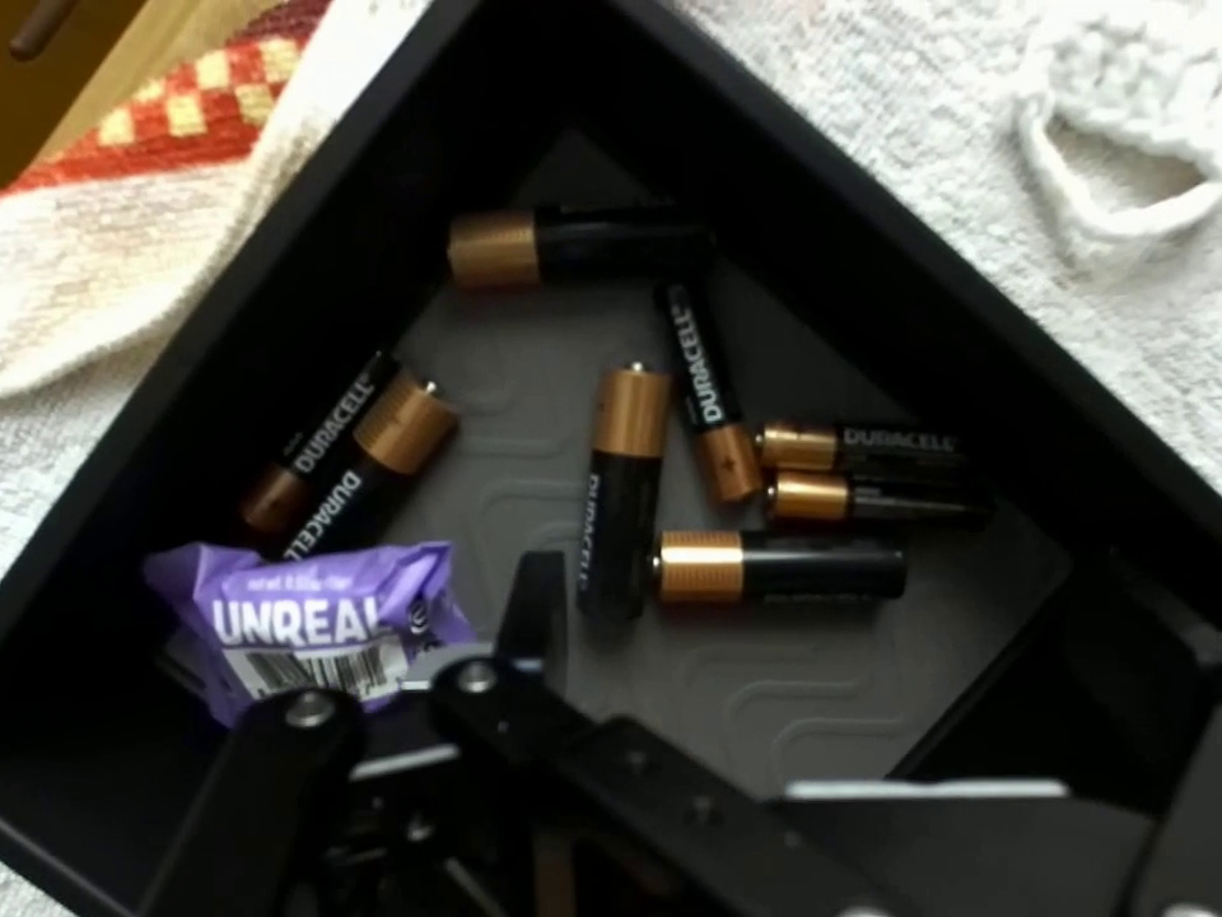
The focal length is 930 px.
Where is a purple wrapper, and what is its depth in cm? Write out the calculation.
Position in the image: (321, 622)
Edge pixels: (194, 635), (459, 610)
Span in the image = √((459 − 194)² + (635 − 610)²) = 266 px
Physical span ≈ 4.7 cm
Depth = focal length × physical span / span in the image = 930 × 4.7 / 266 = 16.4 cm
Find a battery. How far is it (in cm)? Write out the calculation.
Position in the image: (633, 403)
Edge pixels: (607, 619), (637, 363)
Span in the image = √((637 − 607)² + (619 − 363)²) = 258 px
Physical span ≈ 4.9 cm
Depth = focal length × physical span / span in the image = 930 × 4.9 / 258 = 17.7 cm
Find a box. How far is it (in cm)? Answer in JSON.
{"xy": [56, 749], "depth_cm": 16.5}
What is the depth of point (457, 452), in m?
0.187
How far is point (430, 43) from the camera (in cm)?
13.1
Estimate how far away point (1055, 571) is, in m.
0.194
